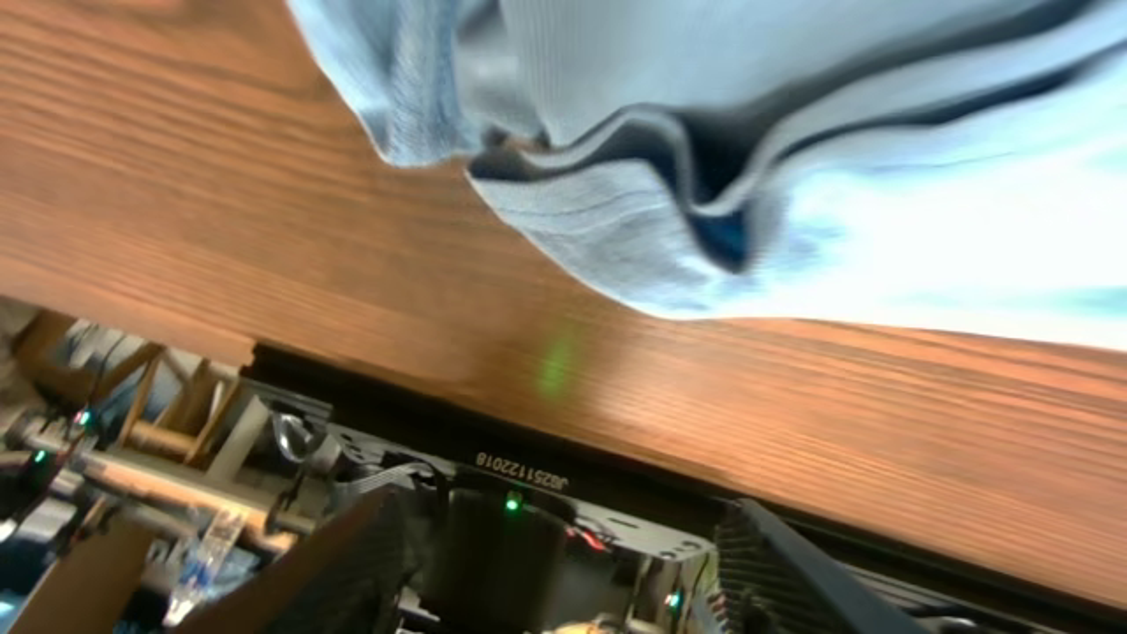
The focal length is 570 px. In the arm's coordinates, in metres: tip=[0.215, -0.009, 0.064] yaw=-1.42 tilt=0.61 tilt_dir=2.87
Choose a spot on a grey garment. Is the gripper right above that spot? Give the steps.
Grey garment: at (828, 159)
Where the gripper would land: (645, 225)
Offset right in the image ~ 0.030 m
Offset up in the image ~ 0.027 m
Image right, in the arm's axes = (cos(yaw), sin(yaw)) = (cos(-1.42), sin(-1.42)) = (0.150, -0.989)
Image up, in the arm's axes = (-sin(yaw), cos(yaw)) = (0.989, 0.150)
Move = offset right * image right + offset up * image up = 0.030 * (0.150, -0.989) + 0.027 * (0.989, 0.150) = (0.031, -0.026) m
New position = tip + move = (0.215, -0.009) + (0.031, -0.026) = (0.246, -0.035) m
Length of the move = sqrt(0.031**2 + (-0.026)**2) = 0.040 m
Lined up (within 0.02 m)? 0.040 >= 0.02, so no
